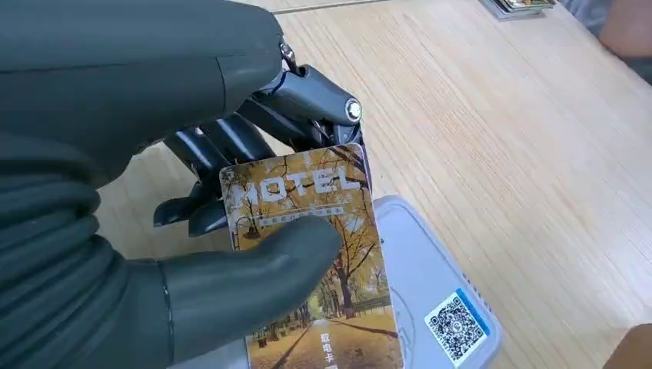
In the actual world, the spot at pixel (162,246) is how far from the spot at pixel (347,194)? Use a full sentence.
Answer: Going straight from the spot at pixel (162,246) to the spot at pixel (347,194) covers 9.4 cm.
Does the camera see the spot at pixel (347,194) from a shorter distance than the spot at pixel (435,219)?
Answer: yep
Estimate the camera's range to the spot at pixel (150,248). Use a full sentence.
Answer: The spot at pixel (150,248) sits 15.0 cm from the camera.
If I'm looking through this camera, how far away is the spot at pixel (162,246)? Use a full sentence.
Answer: The depth of the spot at pixel (162,246) is 15.1 cm.
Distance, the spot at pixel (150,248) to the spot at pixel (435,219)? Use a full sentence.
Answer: The spot at pixel (435,219) lies at a distance from the spot at pixel (150,248) of about 15.3 cm.
